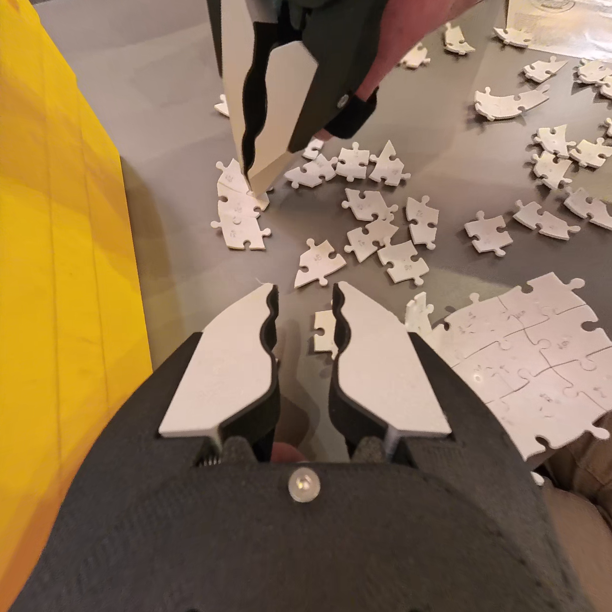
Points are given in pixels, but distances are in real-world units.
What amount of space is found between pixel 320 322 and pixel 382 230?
84 mm

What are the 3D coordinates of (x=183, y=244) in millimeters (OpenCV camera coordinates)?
(-88, -44, 185)

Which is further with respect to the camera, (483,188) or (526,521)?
(483,188)

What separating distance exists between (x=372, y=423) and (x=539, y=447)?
0.127 m

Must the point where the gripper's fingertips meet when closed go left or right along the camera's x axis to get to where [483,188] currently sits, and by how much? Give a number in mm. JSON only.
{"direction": "right", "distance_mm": 142}

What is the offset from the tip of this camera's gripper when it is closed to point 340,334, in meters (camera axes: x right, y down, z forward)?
(0.013, 0.021, -0.042)

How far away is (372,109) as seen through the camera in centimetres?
13.6

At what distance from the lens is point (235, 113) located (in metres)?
0.147

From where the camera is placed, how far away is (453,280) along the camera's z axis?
0.180 meters

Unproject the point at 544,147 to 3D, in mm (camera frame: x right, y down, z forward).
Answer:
(201, -134, 217)

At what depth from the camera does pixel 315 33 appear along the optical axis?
96mm

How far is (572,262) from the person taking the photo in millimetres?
185

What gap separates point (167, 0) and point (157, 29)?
1.97 inches

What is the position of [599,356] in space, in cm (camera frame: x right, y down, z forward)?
(15.6, 2.7, 13.6)

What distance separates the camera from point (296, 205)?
197 millimetres

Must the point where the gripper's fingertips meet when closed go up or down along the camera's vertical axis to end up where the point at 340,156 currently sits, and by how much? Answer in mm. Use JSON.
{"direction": "up", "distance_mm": 113}

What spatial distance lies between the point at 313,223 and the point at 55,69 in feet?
0.545

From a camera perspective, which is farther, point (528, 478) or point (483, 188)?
point (483, 188)

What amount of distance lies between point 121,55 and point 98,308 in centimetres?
28.8

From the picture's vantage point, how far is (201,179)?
0.666ft

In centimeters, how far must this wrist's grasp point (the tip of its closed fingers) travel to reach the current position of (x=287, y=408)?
7.2

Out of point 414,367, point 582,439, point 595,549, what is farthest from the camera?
point 582,439

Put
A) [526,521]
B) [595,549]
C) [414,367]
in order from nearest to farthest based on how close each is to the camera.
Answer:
[526,521] < [414,367] < [595,549]

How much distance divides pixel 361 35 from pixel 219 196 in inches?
5.41

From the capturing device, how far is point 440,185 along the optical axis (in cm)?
20.6

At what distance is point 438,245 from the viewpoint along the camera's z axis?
0.188 m
